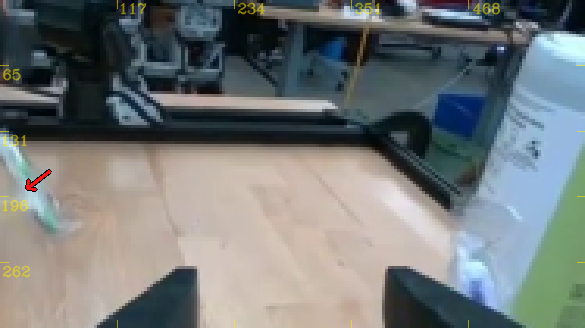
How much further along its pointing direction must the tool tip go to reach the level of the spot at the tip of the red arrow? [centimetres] Still 37.5 cm.
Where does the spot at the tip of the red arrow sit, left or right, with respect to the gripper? left
